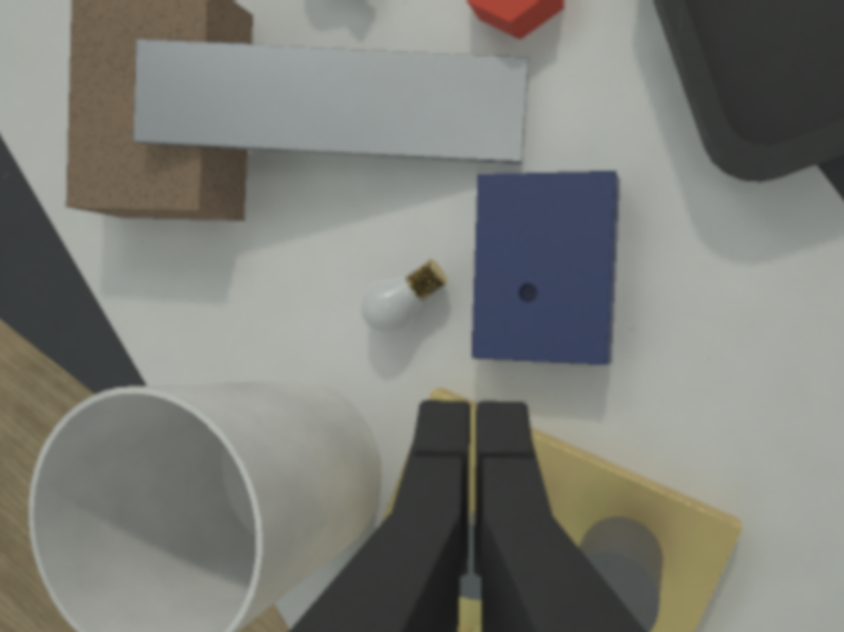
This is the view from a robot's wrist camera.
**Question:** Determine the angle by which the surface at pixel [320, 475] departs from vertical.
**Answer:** 3°

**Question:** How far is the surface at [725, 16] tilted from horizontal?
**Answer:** 0°

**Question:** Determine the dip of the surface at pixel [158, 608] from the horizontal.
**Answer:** 88°

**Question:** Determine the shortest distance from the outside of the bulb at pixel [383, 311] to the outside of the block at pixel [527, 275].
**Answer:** 1.5 cm

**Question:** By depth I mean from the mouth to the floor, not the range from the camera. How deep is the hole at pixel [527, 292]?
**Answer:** 0.6 cm

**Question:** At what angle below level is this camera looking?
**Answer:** 70°

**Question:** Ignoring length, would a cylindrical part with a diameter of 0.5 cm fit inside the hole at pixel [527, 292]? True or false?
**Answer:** true

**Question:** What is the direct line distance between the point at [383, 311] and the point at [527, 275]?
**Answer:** 6.5 cm

